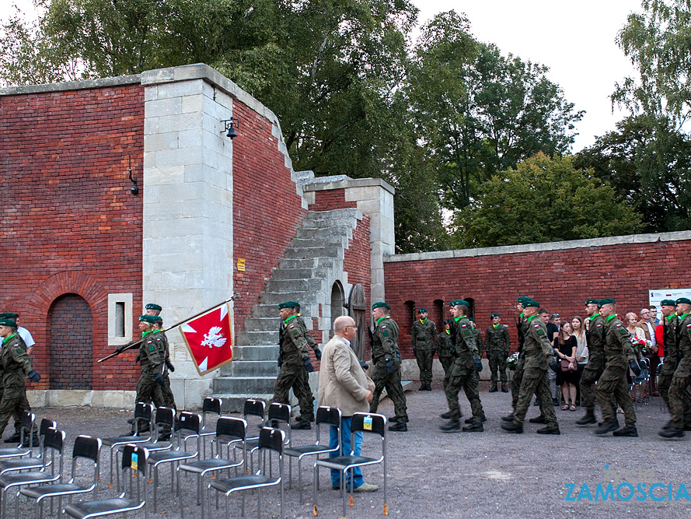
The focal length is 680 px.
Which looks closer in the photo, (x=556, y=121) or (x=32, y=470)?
(x=32, y=470)

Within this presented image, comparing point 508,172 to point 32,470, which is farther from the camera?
point 508,172

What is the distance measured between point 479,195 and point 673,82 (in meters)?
12.8

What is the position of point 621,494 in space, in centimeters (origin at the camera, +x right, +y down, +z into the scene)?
(254, 216, 624)

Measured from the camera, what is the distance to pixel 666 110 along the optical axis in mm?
28710

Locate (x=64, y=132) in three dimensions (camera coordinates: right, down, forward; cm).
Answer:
(-538, -243, 1301)

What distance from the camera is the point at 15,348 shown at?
9136 mm

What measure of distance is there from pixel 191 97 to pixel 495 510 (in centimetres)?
935

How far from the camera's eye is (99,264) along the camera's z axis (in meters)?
12.7

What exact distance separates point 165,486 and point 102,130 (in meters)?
8.16

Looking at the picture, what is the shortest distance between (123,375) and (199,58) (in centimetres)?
1429

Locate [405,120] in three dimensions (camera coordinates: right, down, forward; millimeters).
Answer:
(2189, -5058, 24780)

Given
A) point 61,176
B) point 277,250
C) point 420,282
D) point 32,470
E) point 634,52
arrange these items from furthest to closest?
point 634,52
point 420,282
point 277,250
point 61,176
point 32,470

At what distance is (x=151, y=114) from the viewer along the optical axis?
41.5 ft

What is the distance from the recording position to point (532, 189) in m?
31.3

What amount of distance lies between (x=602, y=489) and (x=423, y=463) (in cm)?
203

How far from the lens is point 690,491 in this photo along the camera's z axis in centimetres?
630

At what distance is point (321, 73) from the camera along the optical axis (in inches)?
1022

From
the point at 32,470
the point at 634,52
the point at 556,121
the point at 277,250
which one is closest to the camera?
the point at 32,470

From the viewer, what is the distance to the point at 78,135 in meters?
13.0

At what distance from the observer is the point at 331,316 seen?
15367mm

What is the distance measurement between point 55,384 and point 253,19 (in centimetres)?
1412

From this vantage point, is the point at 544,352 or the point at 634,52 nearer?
the point at 544,352
